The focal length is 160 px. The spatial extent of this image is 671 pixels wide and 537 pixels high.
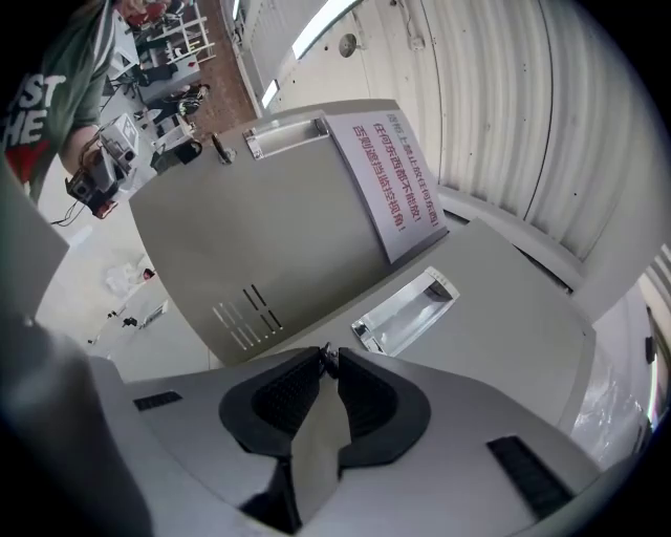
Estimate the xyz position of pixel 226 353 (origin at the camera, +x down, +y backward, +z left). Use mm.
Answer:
(109, -164, 136)

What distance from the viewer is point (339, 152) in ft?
0.551

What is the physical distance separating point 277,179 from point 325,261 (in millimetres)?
107

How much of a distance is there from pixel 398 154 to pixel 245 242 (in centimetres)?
23.5

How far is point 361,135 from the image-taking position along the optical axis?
16.9 centimetres

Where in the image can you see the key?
(323,362)

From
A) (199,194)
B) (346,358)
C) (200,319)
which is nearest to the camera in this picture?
(346,358)

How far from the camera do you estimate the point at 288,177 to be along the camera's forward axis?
6.16 inches

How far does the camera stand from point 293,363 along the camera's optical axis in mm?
84

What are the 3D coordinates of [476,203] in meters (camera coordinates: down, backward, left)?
(-0.451, -0.845, -0.996)

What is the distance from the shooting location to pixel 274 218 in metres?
0.160

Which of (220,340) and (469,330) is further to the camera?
(220,340)

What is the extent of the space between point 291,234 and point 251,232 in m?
0.044

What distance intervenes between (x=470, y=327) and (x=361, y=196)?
0.197 m

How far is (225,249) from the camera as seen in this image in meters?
0.149

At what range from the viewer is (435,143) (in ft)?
3.041

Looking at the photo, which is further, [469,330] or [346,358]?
[469,330]

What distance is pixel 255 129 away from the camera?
134 mm
